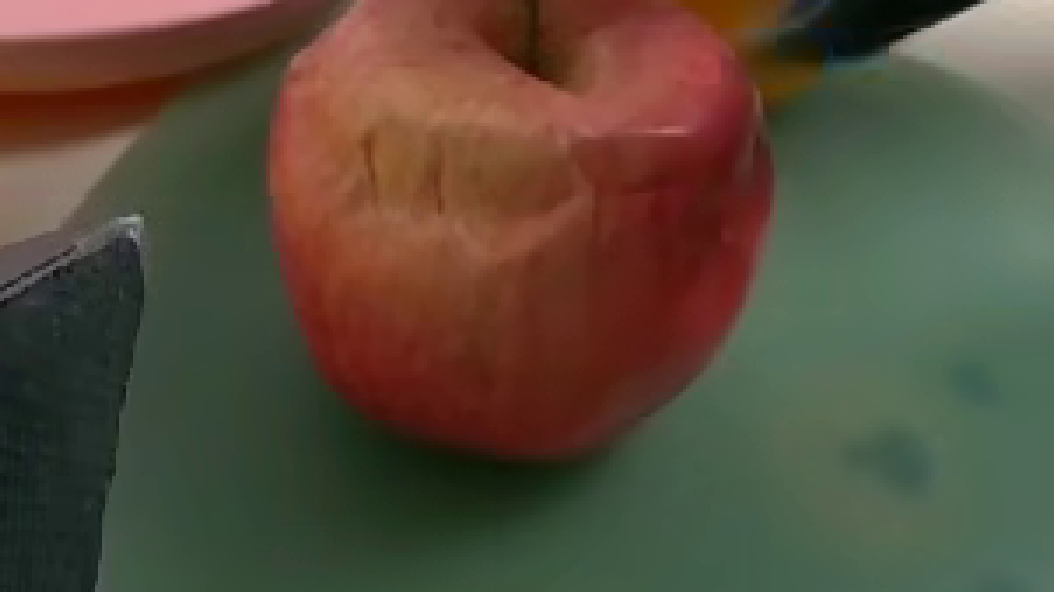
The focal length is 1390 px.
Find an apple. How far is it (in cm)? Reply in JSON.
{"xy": [516, 190], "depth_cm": 18.2}
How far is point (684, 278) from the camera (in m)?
0.192
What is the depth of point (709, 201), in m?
0.190
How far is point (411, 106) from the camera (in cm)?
18.3
